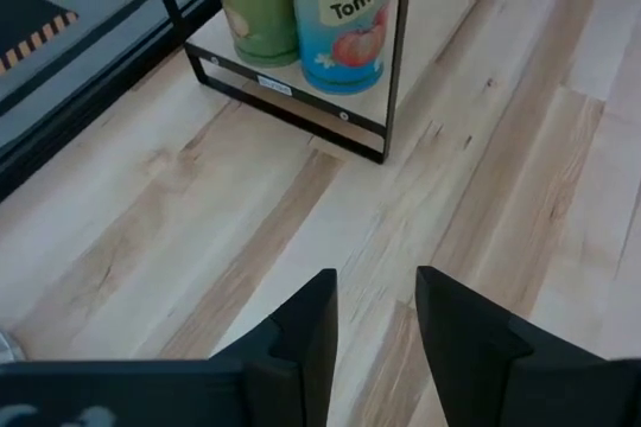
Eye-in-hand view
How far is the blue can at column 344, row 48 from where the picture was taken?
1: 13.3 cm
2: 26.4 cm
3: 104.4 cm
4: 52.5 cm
2
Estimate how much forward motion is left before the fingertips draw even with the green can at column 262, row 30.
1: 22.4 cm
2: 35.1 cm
1
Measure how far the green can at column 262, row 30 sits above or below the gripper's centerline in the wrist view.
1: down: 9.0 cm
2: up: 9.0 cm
2
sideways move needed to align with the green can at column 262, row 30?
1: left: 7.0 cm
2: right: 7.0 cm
1
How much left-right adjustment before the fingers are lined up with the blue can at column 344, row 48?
left: 0.8 cm
